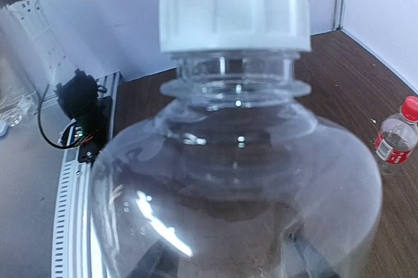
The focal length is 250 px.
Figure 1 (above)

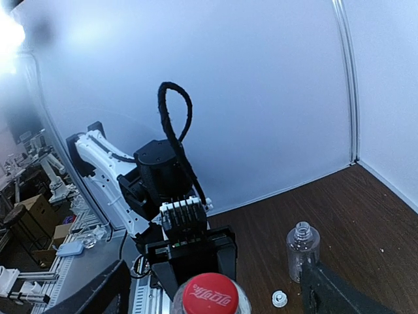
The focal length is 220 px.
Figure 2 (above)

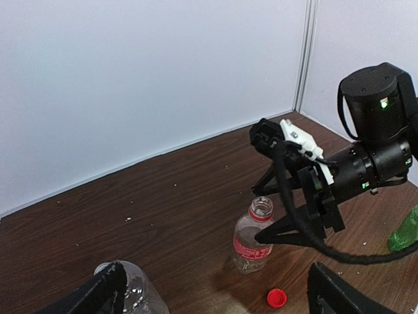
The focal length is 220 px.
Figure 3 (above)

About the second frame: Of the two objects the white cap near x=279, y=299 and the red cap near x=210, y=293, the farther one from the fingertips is the white cap.
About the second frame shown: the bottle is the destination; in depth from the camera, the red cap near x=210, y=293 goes farther
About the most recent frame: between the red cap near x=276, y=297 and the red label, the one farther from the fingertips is the red cap.
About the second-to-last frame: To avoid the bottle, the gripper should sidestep left.
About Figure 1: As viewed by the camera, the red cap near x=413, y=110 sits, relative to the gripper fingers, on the right.
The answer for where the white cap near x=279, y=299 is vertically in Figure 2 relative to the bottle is down.
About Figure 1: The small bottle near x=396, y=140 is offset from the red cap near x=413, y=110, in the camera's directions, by 0.1 inches to the left, 1.6 inches down and 1.3 inches forward.
